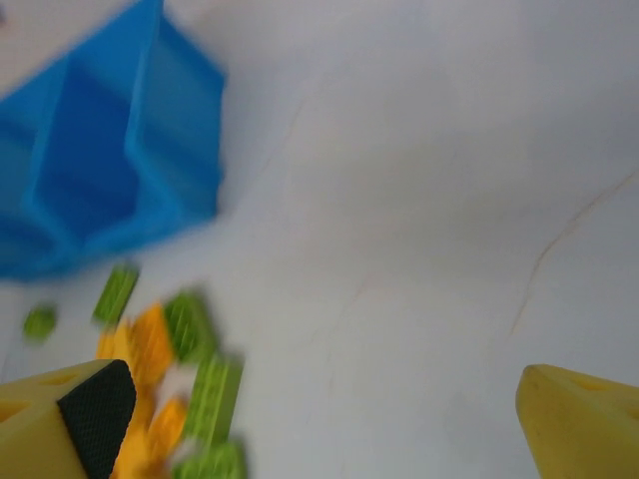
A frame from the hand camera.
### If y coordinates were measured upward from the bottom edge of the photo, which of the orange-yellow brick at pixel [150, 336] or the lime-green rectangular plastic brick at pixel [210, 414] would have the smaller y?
the lime-green rectangular plastic brick

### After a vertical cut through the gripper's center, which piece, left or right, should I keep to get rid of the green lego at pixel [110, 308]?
right

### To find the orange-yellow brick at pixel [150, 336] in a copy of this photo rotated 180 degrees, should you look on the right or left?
right

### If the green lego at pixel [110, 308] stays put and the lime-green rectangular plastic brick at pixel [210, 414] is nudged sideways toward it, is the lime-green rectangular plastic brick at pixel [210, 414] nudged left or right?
left

